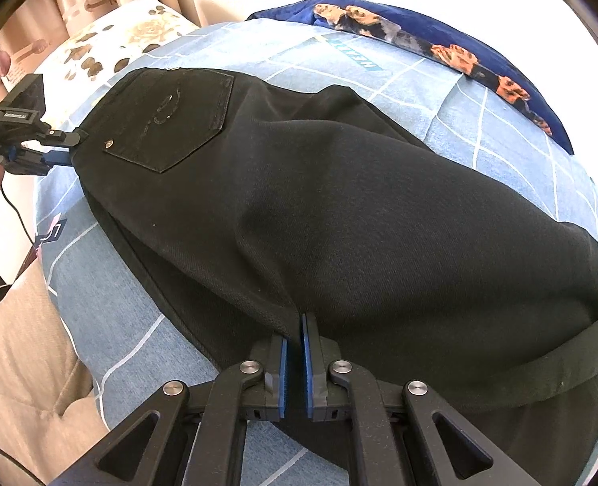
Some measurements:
Find the distance between the blue checked bedspread near [471, 104] and the camera. In inches, please. Answer: Depth: 8.8 inches.
Is the spot at [319, 291] further away from the camera than the spot at [203, 187]? Answer: no
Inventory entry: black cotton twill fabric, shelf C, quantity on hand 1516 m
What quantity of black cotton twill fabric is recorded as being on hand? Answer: 1516 m
Which is nearer in depth, the spot at [119, 254] or the spot at [337, 442]? Answer: I'd say the spot at [337, 442].
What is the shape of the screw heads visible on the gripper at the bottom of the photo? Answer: The screw heads are round.
Find the depth of the spot at [237, 293]. In inches, please. Answer: 4.7 inches or so.
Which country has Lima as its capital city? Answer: Peru
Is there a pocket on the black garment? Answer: Yes, there is a pocket on the black garment.
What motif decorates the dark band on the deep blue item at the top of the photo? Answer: Orange flowers
